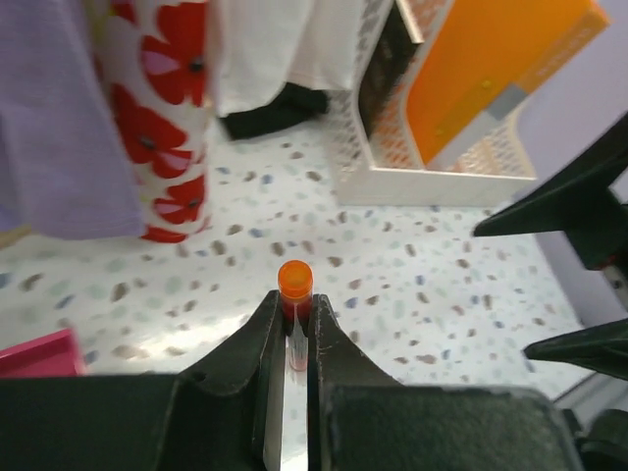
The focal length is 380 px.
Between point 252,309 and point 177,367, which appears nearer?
point 177,367

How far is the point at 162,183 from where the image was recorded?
0.261 meters

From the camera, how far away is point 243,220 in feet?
1.520

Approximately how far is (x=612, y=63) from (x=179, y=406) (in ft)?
2.601

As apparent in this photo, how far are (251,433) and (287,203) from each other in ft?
1.438

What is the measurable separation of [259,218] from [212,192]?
0.064m

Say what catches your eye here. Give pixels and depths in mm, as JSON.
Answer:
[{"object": "orange-capped pen", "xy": [293, 278], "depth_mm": 116}]

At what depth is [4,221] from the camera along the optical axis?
0.984 feet

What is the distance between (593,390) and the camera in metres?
0.591

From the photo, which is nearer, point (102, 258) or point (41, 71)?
point (41, 71)

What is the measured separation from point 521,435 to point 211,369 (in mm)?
60

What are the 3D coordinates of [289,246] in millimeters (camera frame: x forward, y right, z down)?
(475, -37, 10)

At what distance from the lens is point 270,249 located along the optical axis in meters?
0.462

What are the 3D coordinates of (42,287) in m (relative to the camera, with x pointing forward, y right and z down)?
(0.348, -0.255, 0.045)

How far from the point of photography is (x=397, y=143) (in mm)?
542

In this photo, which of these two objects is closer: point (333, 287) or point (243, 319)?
point (243, 319)

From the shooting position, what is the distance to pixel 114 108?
223 millimetres

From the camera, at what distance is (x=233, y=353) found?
86 mm
